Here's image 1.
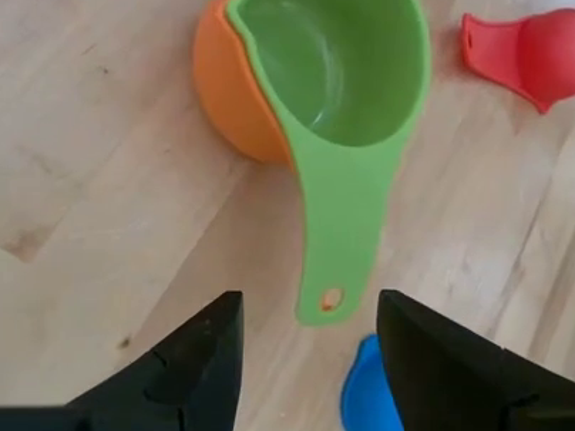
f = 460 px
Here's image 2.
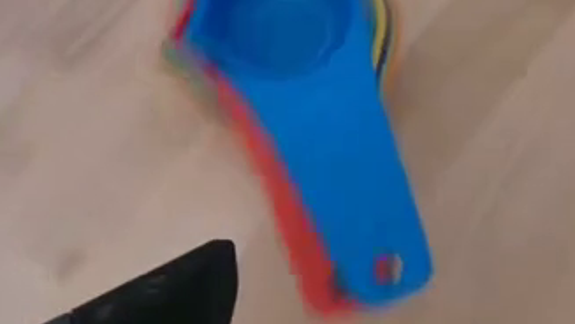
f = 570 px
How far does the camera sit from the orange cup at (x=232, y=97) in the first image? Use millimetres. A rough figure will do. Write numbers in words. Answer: one hundred fifty-nine millimetres
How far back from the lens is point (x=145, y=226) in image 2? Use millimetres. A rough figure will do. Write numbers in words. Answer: two hundred fifty-seven millimetres
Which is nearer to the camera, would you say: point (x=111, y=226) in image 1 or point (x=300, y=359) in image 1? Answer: point (x=111, y=226) in image 1
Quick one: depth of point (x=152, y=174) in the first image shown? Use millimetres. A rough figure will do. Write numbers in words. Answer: one hundred seventy-seven millimetres
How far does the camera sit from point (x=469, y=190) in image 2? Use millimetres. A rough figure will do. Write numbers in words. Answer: two hundred forty-two millimetres
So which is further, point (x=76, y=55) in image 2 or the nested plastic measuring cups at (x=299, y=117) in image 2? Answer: point (x=76, y=55) in image 2
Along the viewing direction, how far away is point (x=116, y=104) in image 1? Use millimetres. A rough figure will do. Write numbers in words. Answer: one hundred seventy-one millimetres
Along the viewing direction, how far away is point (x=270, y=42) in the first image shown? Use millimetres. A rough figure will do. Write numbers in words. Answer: one hundred eighty-nine millimetres
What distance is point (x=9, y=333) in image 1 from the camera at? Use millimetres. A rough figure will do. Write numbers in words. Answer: one hundred forty-nine millimetres
